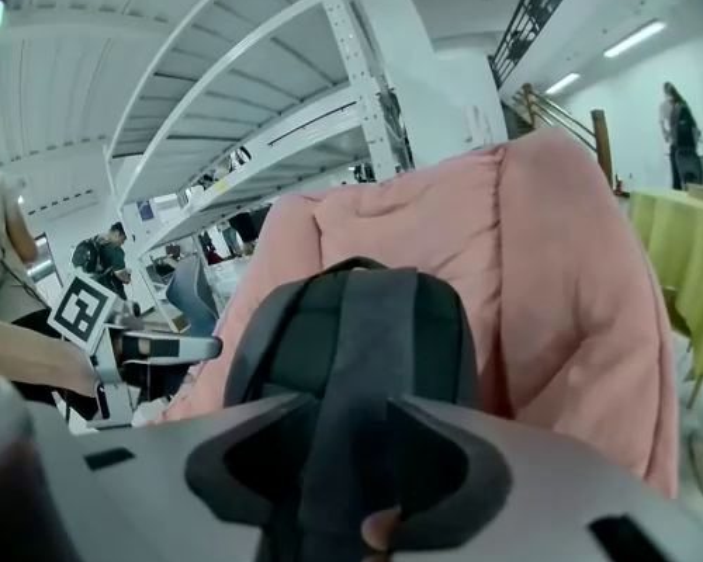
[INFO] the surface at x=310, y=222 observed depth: 0.473 metres
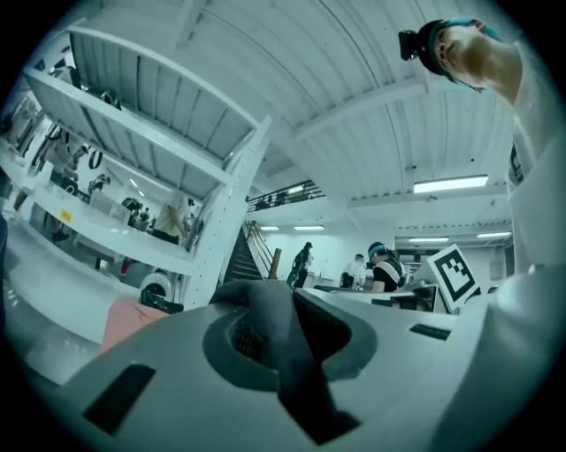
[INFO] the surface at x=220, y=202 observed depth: 0.561 metres
